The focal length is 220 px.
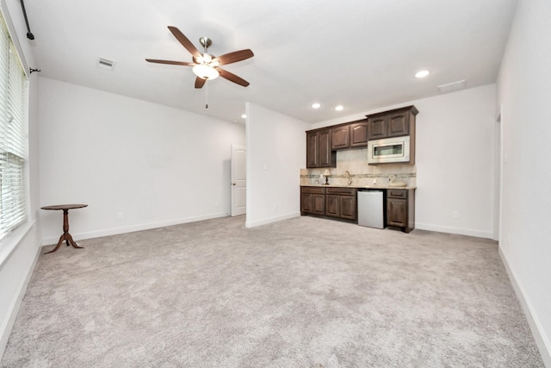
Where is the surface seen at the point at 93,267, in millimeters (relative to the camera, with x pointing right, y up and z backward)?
(-2150, -986, -2592)

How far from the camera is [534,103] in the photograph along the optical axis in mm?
1619

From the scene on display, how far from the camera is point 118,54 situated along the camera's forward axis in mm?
2838

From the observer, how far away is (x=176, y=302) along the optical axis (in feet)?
6.16

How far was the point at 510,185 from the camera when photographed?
2.33 meters

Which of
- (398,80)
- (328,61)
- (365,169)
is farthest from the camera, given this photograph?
(365,169)

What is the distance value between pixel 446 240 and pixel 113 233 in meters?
5.89

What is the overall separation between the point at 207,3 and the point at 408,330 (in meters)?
3.12

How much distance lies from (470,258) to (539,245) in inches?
63.0

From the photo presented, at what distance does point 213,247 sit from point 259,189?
6.15 feet

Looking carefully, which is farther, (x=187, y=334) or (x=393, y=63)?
(x=393, y=63)

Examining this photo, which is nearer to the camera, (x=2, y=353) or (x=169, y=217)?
(x=2, y=353)

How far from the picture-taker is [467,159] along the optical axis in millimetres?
3957

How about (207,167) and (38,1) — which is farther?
(207,167)

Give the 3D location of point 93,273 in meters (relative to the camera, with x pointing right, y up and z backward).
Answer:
(-2.02, -0.99, -2.43)

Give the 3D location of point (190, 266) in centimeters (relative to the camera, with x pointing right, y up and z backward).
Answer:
(-101, -99, -262)

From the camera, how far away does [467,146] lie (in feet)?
13.0

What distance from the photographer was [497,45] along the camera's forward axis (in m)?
2.63

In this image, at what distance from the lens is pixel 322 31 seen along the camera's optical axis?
2389 millimetres

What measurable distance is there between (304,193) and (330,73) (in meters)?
3.24

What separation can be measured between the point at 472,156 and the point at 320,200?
119 inches

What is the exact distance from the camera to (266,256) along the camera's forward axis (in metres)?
2.96

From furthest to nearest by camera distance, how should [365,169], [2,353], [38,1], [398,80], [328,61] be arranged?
[365,169]
[398,80]
[328,61]
[38,1]
[2,353]
